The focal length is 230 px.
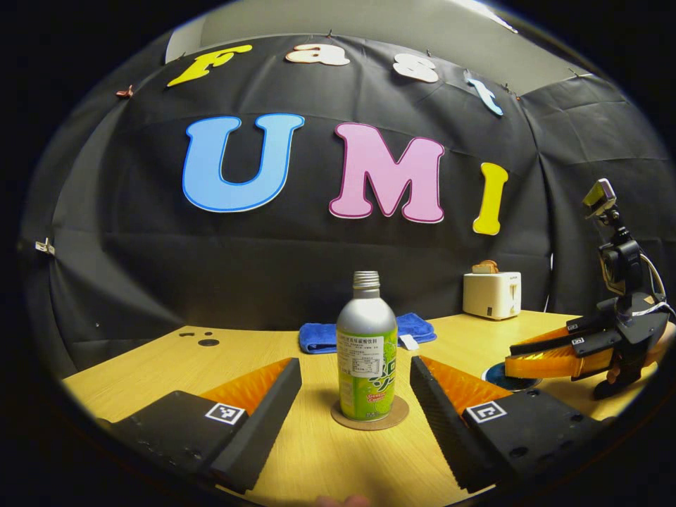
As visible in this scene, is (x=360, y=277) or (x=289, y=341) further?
(x=289, y=341)

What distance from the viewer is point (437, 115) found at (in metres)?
0.551

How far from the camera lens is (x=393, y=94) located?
0.496 metres

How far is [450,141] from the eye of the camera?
22.59 inches

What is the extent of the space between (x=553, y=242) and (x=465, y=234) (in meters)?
0.773

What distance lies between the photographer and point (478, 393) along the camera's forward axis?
0.231ft

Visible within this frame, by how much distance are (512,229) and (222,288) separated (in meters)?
1.023

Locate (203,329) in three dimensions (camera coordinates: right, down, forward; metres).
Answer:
(-0.313, 0.192, 0.430)

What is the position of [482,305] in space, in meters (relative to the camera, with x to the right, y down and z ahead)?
(0.457, 0.190, 0.603)

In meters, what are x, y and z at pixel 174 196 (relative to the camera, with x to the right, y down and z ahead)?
(-0.355, -0.138, 0.380)

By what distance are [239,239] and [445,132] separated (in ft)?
2.227

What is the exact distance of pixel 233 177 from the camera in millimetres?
409

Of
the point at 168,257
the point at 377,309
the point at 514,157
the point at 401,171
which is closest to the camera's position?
the point at 377,309

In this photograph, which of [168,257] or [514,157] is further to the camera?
[514,157]

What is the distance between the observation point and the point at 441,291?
24.68 inches

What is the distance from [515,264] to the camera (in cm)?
75.5

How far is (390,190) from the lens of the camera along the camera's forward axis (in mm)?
521

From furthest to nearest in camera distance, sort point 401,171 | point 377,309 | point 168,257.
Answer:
point 401,171
point 168,257
point 377,309

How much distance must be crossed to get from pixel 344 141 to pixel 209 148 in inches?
12.11

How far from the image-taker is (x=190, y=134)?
35.9cm

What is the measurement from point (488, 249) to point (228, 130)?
2.883 feet

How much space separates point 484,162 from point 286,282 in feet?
2.573

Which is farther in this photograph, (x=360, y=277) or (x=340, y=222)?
(x=340, y=222)
